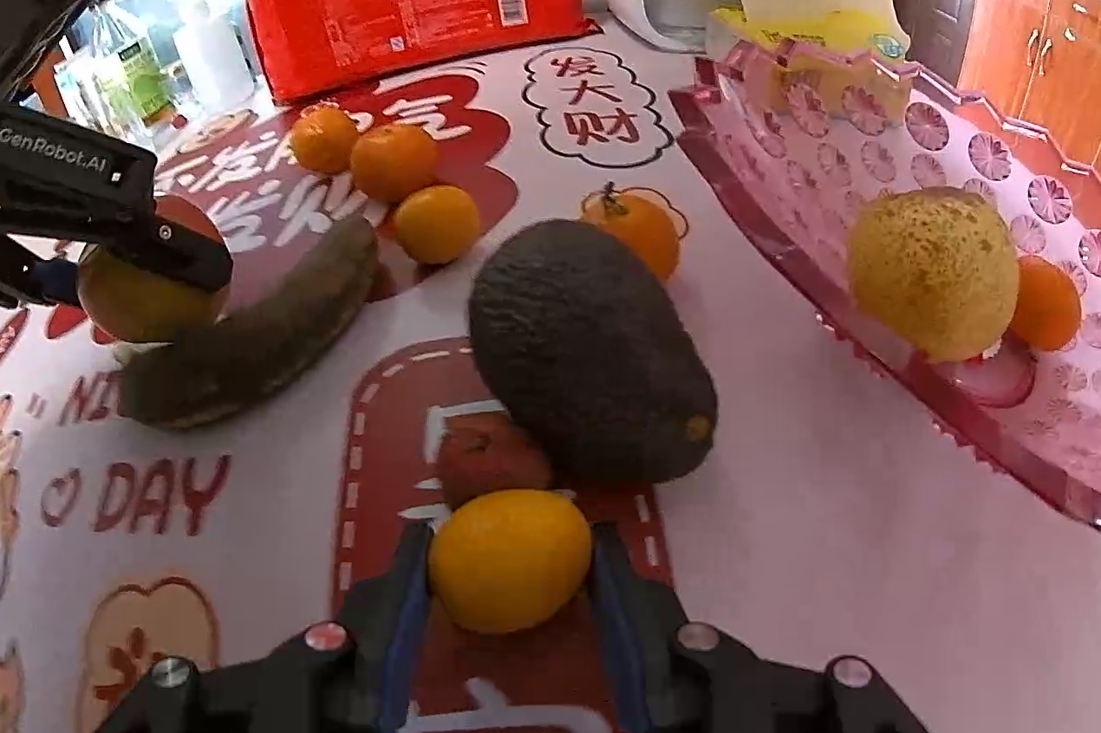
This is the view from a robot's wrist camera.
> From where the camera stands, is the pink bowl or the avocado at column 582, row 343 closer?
avocado
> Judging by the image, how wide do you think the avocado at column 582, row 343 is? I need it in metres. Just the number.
0.052
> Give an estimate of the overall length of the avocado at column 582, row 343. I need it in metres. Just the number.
0.078
